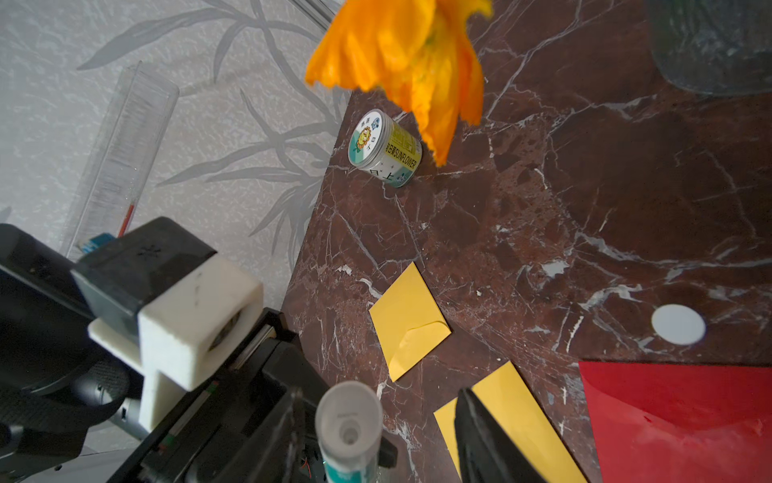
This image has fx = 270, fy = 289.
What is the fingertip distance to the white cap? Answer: The fingertips are 21.3cm from the white cap.
